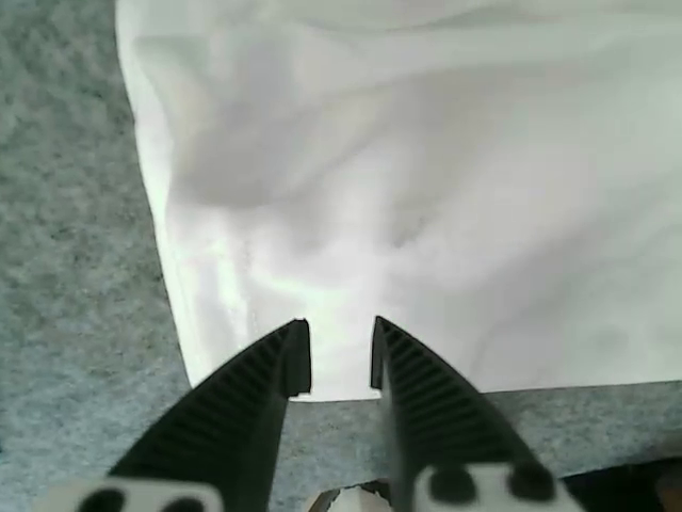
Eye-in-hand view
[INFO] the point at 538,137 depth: 12.5 cm
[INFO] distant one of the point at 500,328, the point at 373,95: the point at 500,328
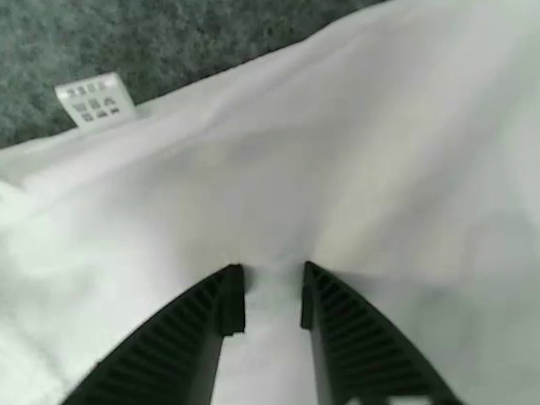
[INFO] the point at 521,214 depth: 14.1 cm
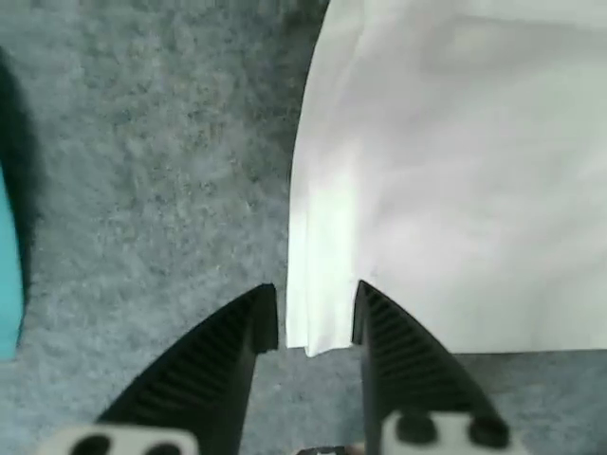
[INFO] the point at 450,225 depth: 15.7 cm
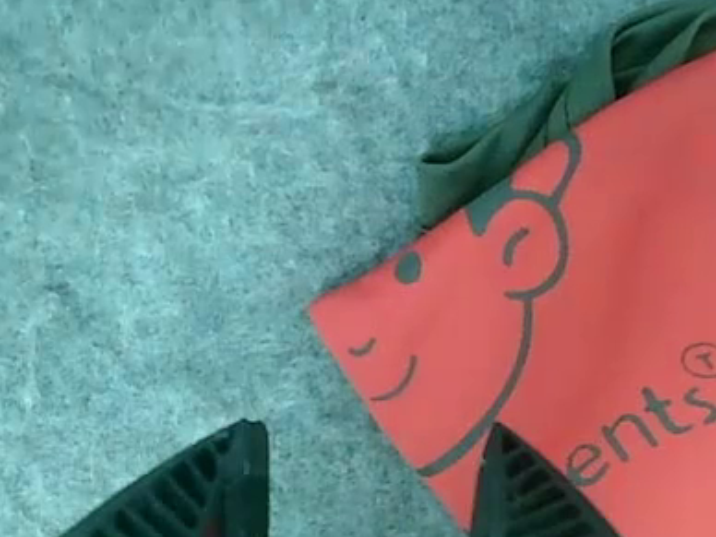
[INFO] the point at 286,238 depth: 23.9 cm
